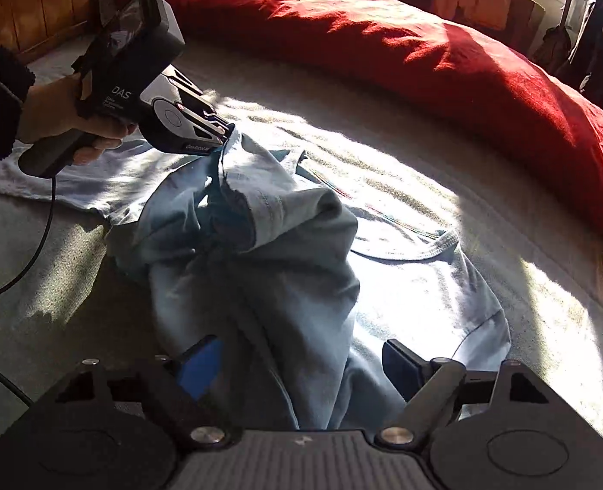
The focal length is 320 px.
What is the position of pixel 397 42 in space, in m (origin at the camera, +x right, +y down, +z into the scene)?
(0.166, -0.359, 0.466)

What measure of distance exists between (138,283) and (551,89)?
718 mm

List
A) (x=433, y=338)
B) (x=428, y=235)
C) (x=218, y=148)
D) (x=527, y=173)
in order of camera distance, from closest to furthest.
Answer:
(x=433, y=338)
(x=218, y=148)
(x=428, y=235)
(x=527, y=173)

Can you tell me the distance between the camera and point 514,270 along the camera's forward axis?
302mm

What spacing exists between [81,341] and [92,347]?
0.01 metres

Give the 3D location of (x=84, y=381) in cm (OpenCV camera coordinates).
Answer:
(-6.3, 3.8, 7.1)

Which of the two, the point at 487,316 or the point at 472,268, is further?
the point at 472,268

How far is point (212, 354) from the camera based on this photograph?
0.400 feet

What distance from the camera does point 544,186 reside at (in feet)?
1.38

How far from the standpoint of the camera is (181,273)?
0.645ft

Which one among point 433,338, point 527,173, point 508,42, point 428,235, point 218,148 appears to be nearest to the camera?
point 433,338

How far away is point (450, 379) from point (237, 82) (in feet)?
1.87

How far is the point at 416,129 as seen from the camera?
455mm

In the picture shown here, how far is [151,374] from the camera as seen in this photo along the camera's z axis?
3.14 inches

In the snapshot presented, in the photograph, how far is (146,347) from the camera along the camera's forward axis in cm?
20.8

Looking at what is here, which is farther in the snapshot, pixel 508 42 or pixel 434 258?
pixel 508 42

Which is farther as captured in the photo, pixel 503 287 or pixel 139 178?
pixel 139 178

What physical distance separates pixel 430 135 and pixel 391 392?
0.40 meters

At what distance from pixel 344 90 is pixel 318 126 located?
144mm

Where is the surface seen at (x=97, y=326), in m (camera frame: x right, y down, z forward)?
(-0.163, 0.062, 0.213)

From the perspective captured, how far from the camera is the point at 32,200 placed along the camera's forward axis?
0.29 metres

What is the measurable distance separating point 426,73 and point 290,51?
10.68 inches

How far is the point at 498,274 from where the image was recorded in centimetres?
29.4
